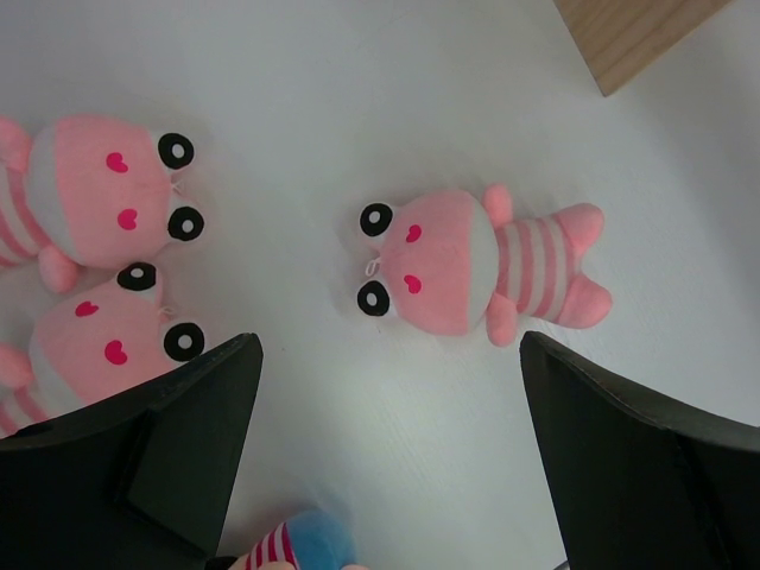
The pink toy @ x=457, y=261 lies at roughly 34 cm from the camera.
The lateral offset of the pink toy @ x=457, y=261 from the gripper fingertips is 5 cm right.
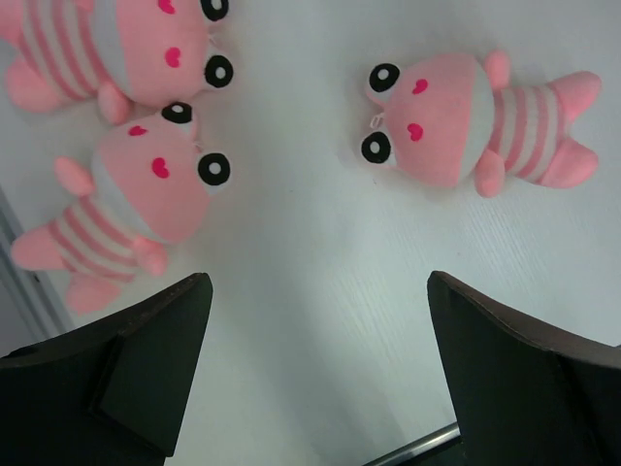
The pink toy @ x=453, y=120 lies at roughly 31 cm from the camera.
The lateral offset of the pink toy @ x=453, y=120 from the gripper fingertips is 11 cm right.
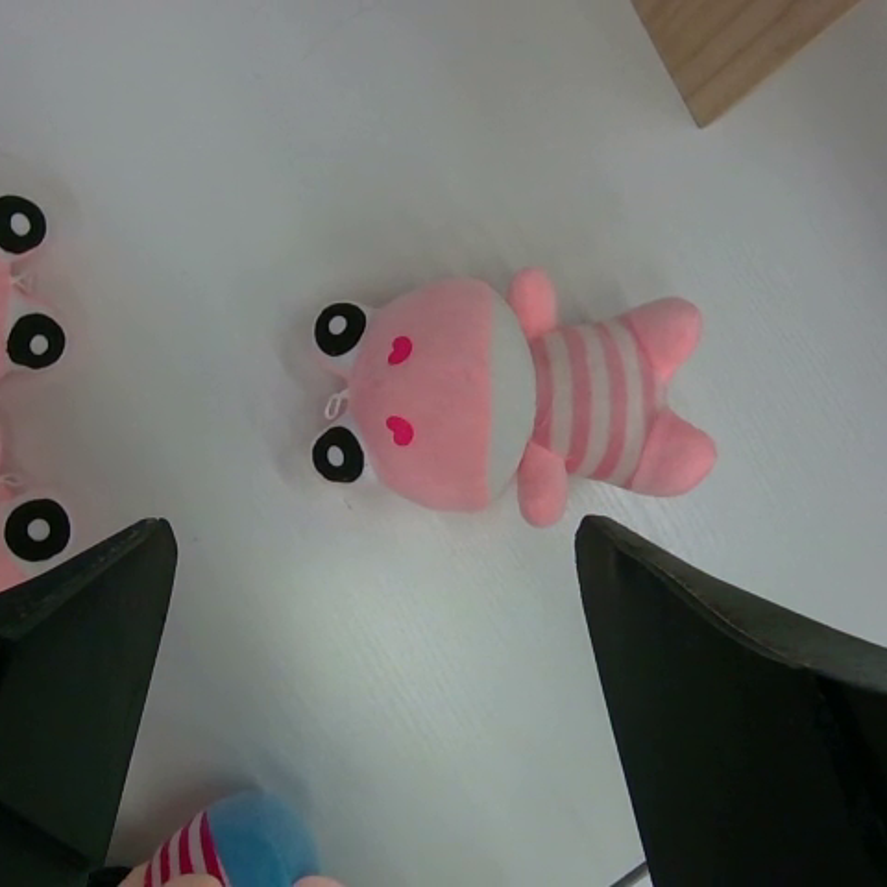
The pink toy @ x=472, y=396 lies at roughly 33 cm from the camera.
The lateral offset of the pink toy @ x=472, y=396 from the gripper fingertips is 5 cm right.
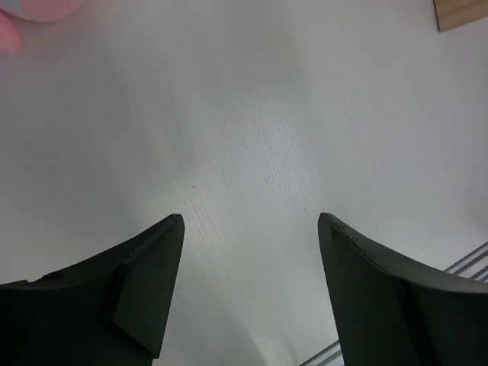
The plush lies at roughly 24 cm from the camera.
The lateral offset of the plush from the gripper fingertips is 17 cm left.
